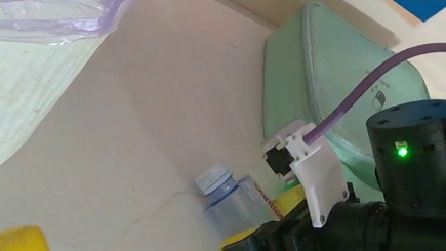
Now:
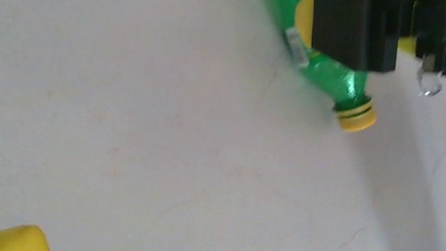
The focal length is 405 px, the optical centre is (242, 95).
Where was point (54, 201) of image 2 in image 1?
out of view
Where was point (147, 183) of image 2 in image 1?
out of view
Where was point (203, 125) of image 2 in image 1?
out of view
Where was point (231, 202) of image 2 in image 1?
out of view
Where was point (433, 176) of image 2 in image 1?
out of view
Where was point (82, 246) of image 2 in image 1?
out of view
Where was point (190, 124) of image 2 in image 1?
out of view
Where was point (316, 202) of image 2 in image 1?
out of view
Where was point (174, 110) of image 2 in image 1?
out of view
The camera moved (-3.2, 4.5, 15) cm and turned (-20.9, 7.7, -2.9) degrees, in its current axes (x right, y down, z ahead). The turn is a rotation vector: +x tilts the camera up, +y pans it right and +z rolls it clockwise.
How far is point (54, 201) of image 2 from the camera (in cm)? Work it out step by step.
In image 1: out of view, so can't triangulate
Estimated depth ≈ 18.4 cm
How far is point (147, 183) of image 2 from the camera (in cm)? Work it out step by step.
In image 1: out of view, so can't triangulate
Estimated depth ≈ 21.8 cm
